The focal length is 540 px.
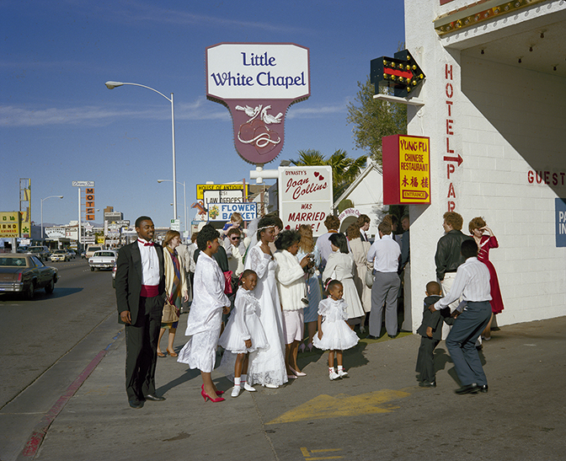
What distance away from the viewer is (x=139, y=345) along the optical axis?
5.88 metres

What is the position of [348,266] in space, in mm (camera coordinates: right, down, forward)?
(980, 544, 8094)

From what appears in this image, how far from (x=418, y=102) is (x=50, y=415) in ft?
22.8

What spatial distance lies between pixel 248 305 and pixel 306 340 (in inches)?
134

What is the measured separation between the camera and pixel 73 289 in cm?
2228

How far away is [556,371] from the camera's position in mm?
6453

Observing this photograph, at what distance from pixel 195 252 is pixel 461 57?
562 centimetres

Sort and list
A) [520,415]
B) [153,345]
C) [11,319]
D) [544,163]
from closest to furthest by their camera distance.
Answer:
[520,415]
[153,345]
[544,163]
[11,319]

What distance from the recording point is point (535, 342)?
8203 millimetres

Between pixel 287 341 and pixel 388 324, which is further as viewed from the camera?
pixel 388 324

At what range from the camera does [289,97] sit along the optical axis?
14.3m

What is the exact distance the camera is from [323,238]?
9398 mm

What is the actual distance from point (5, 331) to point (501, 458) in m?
10.9

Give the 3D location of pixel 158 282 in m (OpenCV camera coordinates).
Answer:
(-1.39, 0.59, 6.05)

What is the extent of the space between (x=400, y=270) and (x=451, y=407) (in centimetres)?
469

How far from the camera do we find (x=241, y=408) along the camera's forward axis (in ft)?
18.6

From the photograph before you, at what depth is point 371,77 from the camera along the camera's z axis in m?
8.55

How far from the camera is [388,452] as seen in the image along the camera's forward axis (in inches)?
168

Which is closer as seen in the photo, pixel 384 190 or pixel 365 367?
pixel 365 367

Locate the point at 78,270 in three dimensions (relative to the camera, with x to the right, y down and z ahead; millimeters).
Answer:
(-14806, 2870, 39094)

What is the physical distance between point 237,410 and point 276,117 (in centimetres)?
975

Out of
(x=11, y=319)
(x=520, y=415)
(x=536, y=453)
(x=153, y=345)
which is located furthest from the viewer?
(x=11, y=319)
